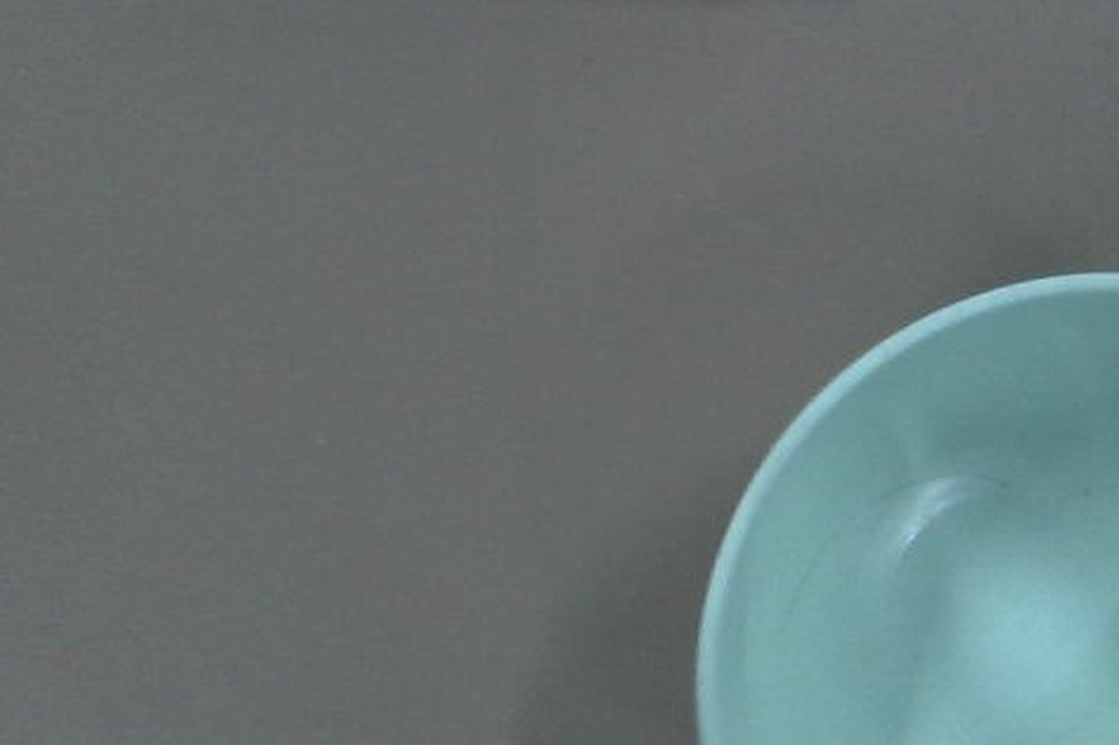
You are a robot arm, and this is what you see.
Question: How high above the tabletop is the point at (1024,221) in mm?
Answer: It's 0 mm up.

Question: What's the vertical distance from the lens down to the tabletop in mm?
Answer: It's 235 mm up.

